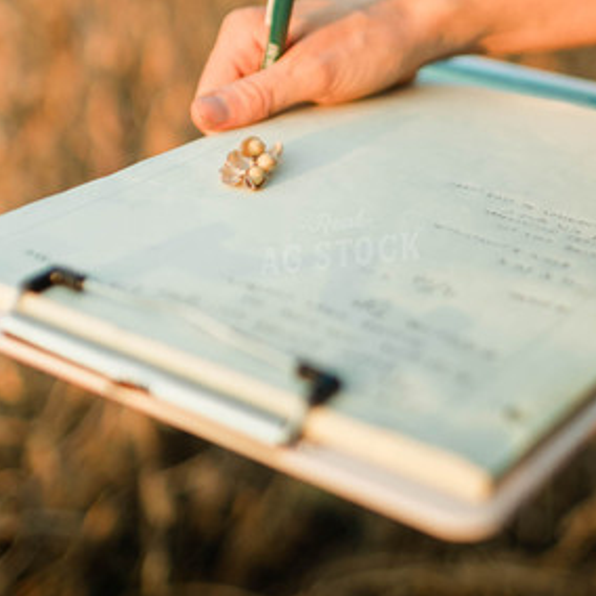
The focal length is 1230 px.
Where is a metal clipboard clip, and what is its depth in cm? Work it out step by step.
Position in the image: (164, 378)
Endpoints: (13, 303), (311, 408)
Apparent size = sqrt((311 - 13)**2 + (408 - 303)**2) = 316 px
Actual size ~ 9.7 cm
Distance from the camera = focal length * actual size / apparent size = 1230 * 9.7 / 316 = 37.8 cm
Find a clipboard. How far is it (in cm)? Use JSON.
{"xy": [309, 378], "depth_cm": 36.2}
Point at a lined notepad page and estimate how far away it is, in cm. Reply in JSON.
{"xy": [374, 267], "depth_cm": 42.5}
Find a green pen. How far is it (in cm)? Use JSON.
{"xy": [280, 7], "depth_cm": 54.1}
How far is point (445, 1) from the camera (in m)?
0.583
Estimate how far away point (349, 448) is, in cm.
35.4
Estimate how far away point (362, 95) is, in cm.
58.9
